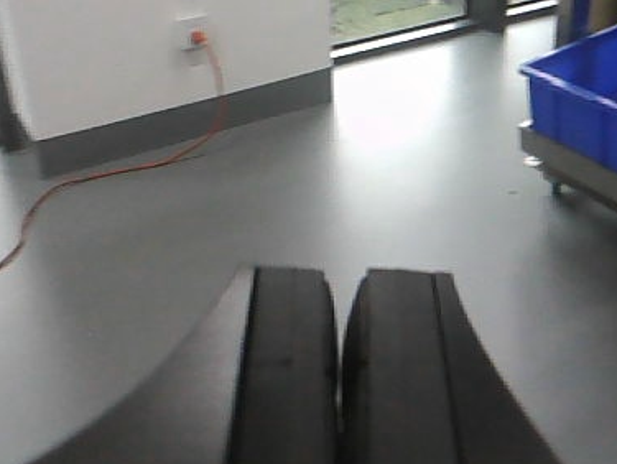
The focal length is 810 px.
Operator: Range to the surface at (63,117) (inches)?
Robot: About 86.6 inches.
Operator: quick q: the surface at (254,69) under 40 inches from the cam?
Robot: no
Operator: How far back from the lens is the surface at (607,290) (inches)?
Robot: Estimated at 66.2 inches.
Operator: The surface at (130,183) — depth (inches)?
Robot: Maybe 86.4 inches.
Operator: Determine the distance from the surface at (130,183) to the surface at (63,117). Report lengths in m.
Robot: I get 0.257 meters.
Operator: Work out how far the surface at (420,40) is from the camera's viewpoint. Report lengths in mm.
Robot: Estimated at 2836 millimeters.
